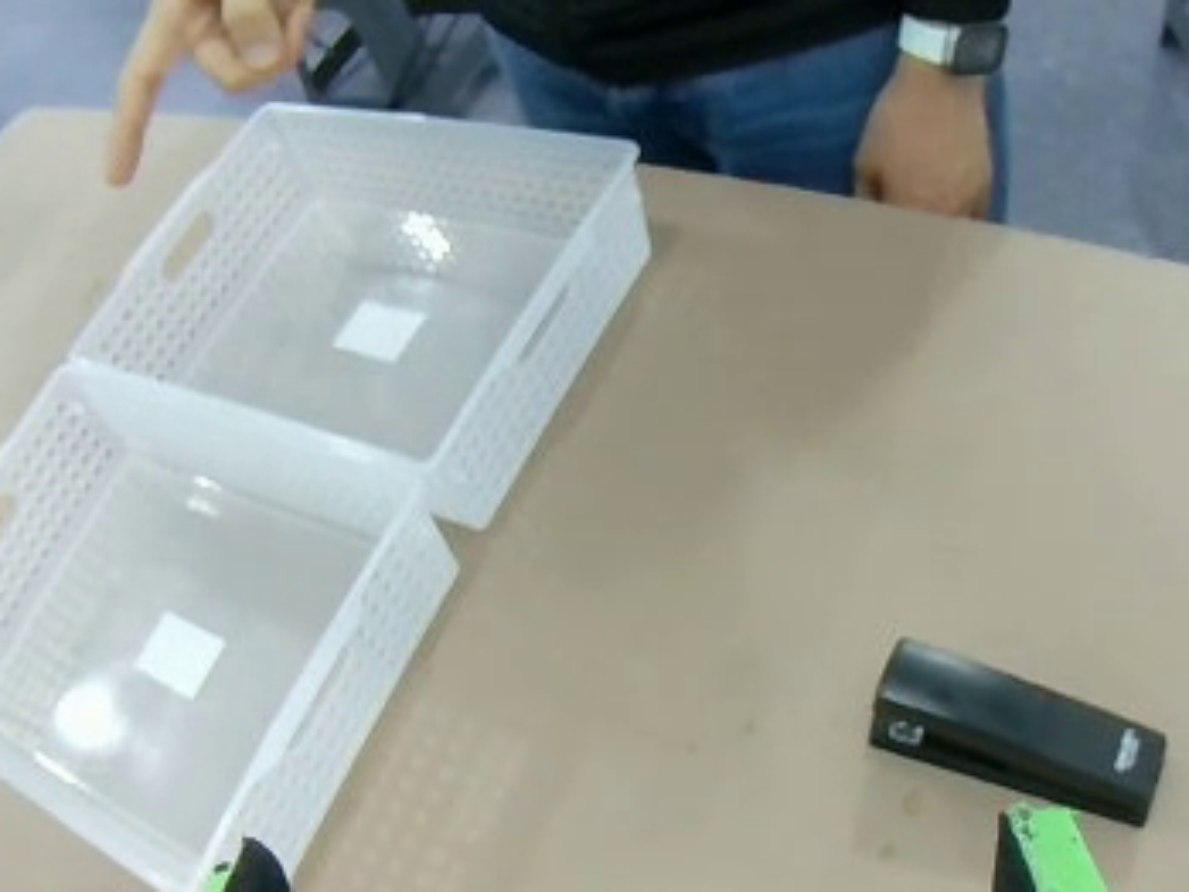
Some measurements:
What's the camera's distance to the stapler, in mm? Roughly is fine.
454 millimeters
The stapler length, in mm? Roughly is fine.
113 millimeters
